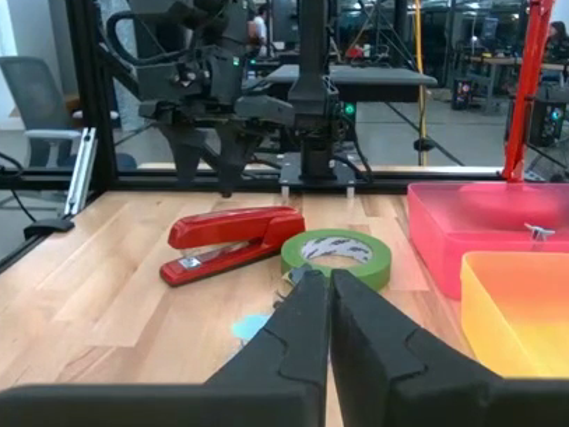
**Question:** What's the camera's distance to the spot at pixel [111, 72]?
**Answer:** 709 mm

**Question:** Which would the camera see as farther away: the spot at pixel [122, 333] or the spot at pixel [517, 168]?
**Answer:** the spot at pixel [517, 168]

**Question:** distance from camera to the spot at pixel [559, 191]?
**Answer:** 598 mm

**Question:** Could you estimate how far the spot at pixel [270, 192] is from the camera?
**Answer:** 765 mm

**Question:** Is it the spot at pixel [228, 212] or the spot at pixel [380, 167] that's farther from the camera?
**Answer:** the spot at pixel [380, 167]

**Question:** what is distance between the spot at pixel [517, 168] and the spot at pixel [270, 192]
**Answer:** 380 mm

